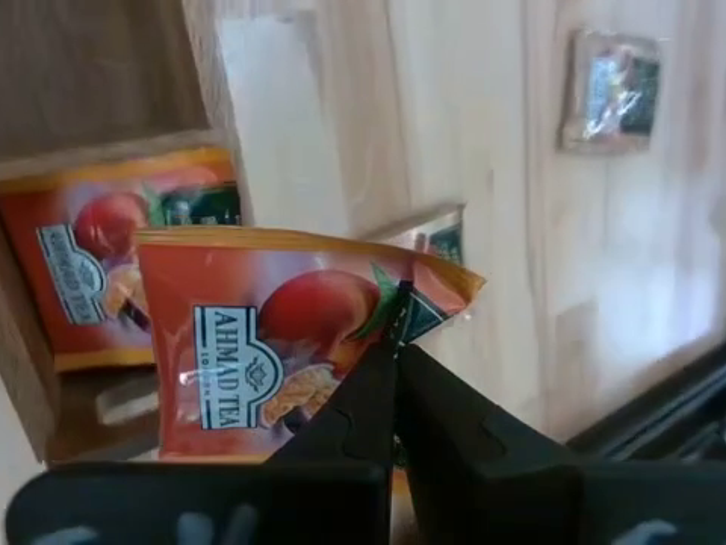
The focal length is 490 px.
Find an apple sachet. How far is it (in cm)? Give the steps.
Location: (74, 211)
Opposite edges: (109, 164), (143, 364)
Apparent size = √((143 - 109)² + (364 - 164)²) = 203 px
Physical size ≈ 6.0 cm
Distance = focal length × physical size / apparent size = 490 × 6.0 / 203 = 14.5 cm
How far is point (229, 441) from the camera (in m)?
0.107
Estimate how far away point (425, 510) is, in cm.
8.0
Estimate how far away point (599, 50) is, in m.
0.268
